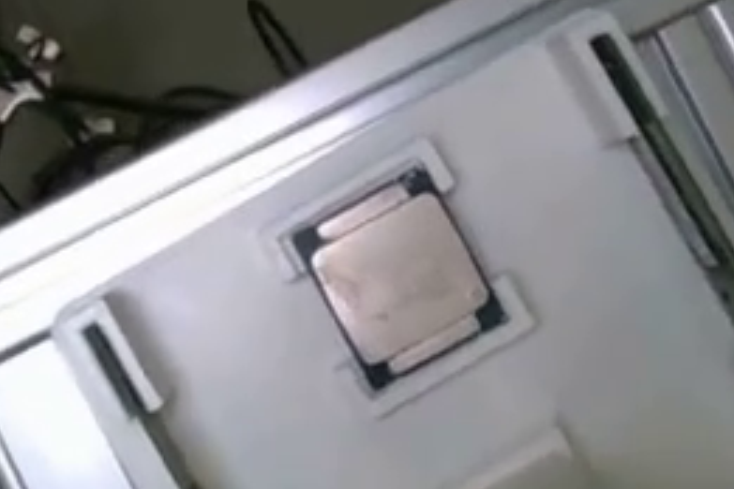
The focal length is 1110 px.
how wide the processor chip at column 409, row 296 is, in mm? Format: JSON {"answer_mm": 43}
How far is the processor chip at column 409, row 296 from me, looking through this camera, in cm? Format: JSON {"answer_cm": 32.2}
